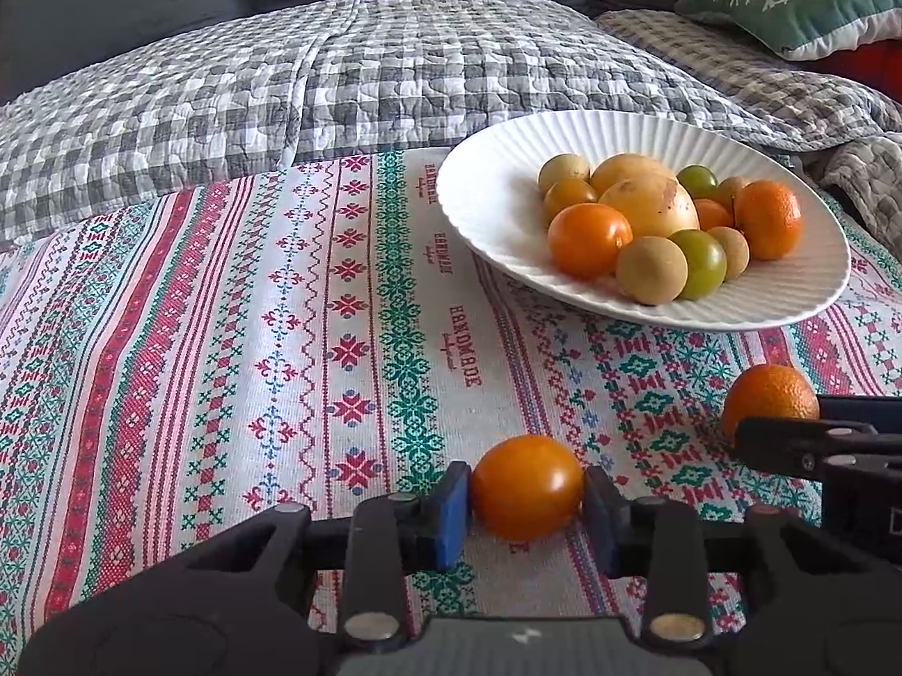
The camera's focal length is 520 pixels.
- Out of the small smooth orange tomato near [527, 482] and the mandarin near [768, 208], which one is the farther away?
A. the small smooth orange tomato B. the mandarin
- B.
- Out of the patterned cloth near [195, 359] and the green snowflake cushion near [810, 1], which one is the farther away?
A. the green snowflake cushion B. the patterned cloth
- A.
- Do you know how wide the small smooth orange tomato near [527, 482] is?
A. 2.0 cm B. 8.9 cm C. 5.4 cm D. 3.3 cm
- D.
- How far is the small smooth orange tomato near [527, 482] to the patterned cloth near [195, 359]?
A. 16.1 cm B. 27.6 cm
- A.
